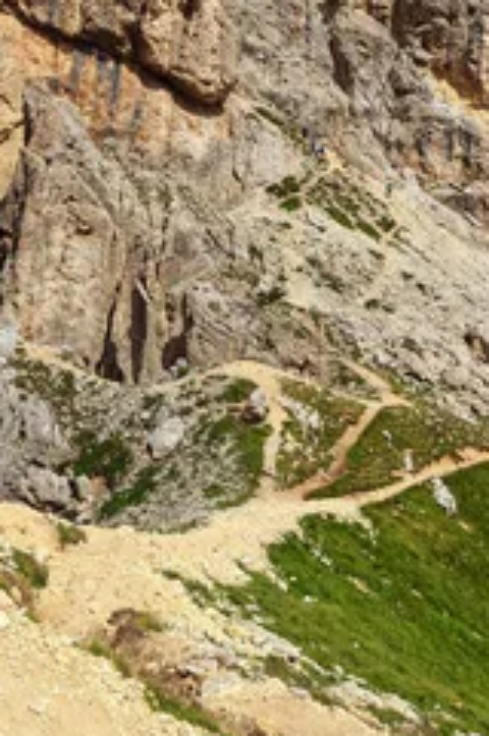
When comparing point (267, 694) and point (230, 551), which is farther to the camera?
point (230, 551)

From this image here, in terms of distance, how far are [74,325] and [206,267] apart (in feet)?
42.2

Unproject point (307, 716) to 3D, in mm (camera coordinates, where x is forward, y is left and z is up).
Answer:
(24387, -1352, -8136)

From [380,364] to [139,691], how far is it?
53710 mm

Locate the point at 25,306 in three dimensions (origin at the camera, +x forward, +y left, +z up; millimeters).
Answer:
(68146, 16272, 4462)

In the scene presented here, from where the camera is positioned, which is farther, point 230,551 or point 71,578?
point 230,551

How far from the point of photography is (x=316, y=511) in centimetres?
4610

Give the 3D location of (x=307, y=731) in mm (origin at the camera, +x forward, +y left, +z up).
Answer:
(23492, -1296, -8162)

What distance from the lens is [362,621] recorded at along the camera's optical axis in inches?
1495

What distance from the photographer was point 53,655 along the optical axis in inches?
820

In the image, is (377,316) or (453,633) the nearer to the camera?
(453,633)

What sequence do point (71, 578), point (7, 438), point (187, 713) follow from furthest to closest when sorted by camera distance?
point (7, 438)
point (71, 578)
point (187, 713)

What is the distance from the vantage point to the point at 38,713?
1843 centimetres

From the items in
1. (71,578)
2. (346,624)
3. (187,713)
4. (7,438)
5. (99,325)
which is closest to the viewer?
(187,713)

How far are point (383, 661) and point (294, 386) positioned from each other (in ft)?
87.7

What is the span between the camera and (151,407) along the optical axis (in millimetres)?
57850

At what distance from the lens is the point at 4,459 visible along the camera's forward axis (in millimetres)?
55983

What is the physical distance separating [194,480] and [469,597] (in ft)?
46.3

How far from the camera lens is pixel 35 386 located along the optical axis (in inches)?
2421

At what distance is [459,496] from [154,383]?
21331 millimetres

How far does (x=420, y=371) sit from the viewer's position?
2948 inches

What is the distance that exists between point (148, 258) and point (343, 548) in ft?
120

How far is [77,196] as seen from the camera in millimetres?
72380
